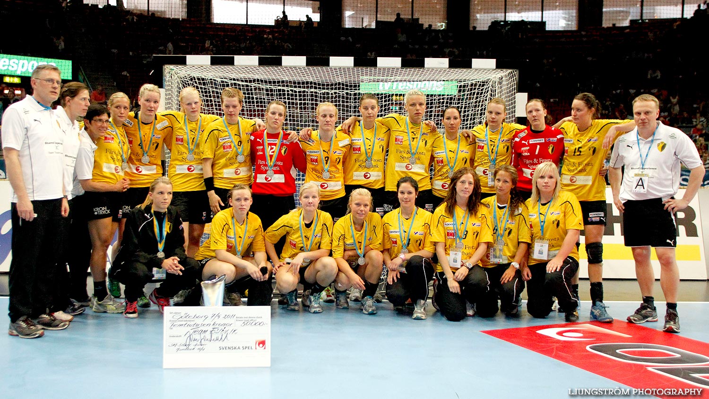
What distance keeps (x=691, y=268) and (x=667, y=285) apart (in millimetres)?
3290

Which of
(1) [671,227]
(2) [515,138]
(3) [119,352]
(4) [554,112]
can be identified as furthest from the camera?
(4) [554,112]

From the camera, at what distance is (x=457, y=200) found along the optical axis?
4676mm

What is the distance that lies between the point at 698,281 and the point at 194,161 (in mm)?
6496

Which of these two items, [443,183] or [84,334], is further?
[443,183]

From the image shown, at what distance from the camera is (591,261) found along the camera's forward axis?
4.64 metres

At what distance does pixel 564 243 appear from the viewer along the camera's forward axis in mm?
4438

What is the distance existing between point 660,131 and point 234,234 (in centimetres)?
373

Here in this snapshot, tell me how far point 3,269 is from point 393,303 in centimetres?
503

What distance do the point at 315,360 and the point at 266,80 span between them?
588 cm

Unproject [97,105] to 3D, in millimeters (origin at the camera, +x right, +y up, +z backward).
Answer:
(-2241, 821, -4492)

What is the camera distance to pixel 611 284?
21.1 feet

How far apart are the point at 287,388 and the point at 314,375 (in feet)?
0.78

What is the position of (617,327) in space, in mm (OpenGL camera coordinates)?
(2111, -1030, -4141)

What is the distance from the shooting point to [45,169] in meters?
3.67

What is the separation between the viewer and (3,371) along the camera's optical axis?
289cm

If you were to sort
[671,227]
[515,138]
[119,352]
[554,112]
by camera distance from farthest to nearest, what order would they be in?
[554,112], [515,138], [671,227], [119,352]

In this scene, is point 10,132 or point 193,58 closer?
point 10,132

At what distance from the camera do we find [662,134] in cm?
425

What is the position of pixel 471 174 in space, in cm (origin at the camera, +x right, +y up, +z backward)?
(103, 23, -455)

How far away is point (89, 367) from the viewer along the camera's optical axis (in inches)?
117

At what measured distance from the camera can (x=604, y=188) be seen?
470 centimetres

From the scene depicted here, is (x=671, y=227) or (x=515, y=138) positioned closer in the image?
(x=671, y=227)
